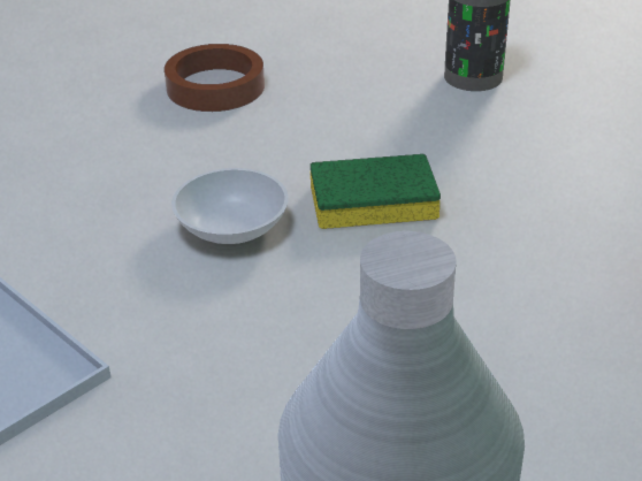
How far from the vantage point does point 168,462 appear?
0.671 m

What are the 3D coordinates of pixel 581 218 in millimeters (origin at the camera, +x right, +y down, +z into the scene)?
(217, -19, 876)

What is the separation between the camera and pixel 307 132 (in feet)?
3.256

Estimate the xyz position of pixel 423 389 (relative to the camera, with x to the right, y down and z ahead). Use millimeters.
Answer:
(33, 47, 334)

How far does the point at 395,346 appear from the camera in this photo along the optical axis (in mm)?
331

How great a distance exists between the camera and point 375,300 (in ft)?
1.067

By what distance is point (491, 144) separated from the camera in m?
0.971

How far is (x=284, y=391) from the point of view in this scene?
72.0cm

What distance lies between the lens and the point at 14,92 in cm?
106.4

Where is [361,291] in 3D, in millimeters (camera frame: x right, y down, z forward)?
(13, 16, 332)

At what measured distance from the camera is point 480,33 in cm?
101.4

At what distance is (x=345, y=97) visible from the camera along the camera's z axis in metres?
1.046
